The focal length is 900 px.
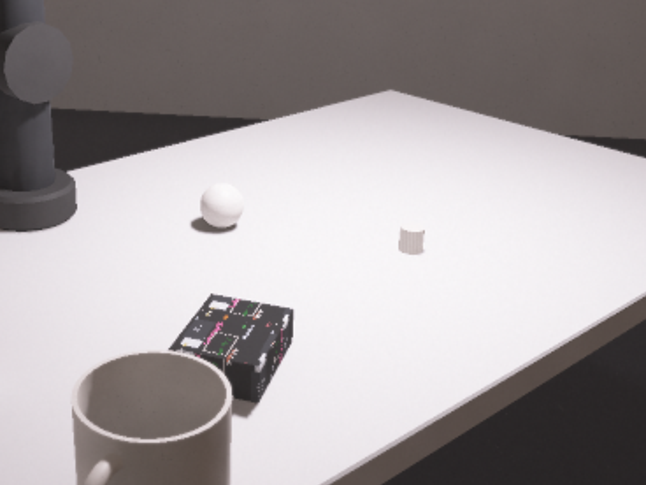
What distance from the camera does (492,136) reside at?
117.4 cm

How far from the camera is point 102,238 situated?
2.730 ft

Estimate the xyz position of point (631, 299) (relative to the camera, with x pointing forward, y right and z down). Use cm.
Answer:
(78.9, 24.9, 4.6)

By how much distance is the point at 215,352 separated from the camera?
61.1cm

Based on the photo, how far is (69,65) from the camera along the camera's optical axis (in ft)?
2.651

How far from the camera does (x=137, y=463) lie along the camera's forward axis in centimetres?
44.9

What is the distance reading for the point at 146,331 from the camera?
2.248 ft

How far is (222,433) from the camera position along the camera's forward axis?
0.473 meters

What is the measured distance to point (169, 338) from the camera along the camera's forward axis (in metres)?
0.679
